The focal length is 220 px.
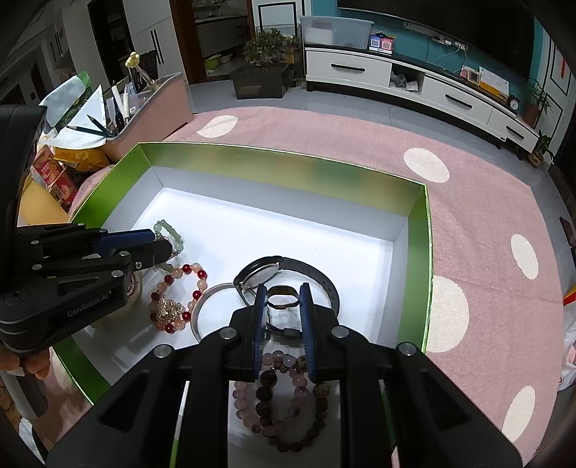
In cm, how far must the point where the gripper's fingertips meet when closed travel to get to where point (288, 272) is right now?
4.8

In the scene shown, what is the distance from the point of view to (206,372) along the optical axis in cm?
5.7

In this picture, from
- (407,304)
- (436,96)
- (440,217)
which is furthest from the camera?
(436,96)

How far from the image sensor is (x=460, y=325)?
13.4 centimetres

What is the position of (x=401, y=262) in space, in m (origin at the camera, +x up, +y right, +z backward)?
(-0.021, 0.084, -0.144)

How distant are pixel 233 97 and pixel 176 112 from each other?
1478 mm

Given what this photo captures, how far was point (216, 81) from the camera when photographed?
187.8 cm

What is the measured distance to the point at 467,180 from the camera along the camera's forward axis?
0.753ft

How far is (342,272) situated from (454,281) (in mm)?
112

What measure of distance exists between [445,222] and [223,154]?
0.762 ft

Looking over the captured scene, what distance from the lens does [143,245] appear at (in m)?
0.134

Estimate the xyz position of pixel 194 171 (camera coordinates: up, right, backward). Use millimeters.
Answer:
(62, -89, -200)

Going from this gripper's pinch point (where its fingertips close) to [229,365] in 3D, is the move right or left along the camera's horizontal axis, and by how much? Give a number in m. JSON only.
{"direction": "left", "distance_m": 0.020}

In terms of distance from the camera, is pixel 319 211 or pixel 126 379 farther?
pixel 319 211

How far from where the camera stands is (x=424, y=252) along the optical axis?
0.105 meters

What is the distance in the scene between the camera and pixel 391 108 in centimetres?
126.7

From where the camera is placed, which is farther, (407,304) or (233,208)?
(233,208)

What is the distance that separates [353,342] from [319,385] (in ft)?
0.248

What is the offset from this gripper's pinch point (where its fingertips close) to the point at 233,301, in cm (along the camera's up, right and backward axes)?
(-1.7, -4.1, -3.6)

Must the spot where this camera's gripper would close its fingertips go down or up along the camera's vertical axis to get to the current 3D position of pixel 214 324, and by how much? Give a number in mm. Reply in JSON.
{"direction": "down", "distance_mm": 33}

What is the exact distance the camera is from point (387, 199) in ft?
0.485

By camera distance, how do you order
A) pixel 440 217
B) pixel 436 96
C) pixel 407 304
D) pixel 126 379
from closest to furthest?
pixel 126 379, pixel 407 304, pixel 440 217, pixel 436 96

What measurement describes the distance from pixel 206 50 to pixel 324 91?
1.942 m

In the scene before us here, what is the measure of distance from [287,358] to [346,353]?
76 millimetres

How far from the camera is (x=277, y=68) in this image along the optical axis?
1.230 m

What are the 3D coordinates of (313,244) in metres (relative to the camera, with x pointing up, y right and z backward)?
(-0.010, 0.024, -0.189)

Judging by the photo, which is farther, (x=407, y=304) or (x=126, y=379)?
(x=407, y=304)
